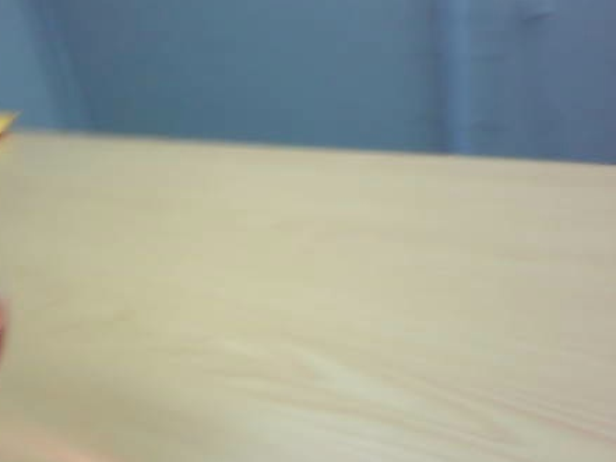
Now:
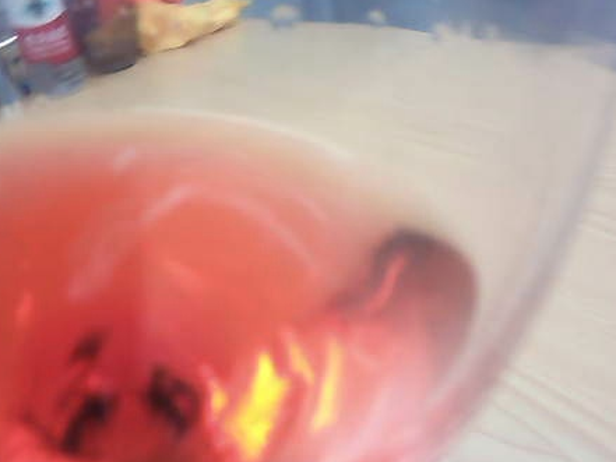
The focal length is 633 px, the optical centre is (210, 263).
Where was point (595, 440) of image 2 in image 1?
[209, 345]
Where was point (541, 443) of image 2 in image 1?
[185, 353]
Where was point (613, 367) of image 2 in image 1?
[222, 313]
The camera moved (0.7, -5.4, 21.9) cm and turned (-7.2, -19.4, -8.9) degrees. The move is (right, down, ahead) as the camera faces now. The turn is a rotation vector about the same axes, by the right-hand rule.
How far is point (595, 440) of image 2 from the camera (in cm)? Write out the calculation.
Match in image 1: (209, 345)
Lens distortion: small
Without the rotation = (209, 345) rotated by (7.2, 19.4, 8.9) degrees = (423, 283)
Shift in x = 423 - 595 = -172 px
Pixels from centre = 423 - 210 = 213 px
Depth = (focal length · move right - pixels from centre · move ahead) / shift = (633 · 0.7 - 213 · 21.9) / (-172) = (443.1 - 4664.7) / (-172) = -4221.6 / (-172) = 24.5 cm
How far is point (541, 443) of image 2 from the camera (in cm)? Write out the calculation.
Match in image 1: (185, 353)
Lens distortion: small
Without the rotation = (185, 353) rotated by (7.2, 19.4, 8.9) degrees = (396, 287)
Shift in y = 287 - 443 = -156 px
Pixels from centre = 287 - 263 = 24 px
Depth = (focal length · move down - pixels from centre · move ahead) / shift = (633 · (-5.4) - 24 · 21.9) / (-156) = (-3418.2 - 525.6) / (-156) = -3943.8 / (-156) = 25.3 cm
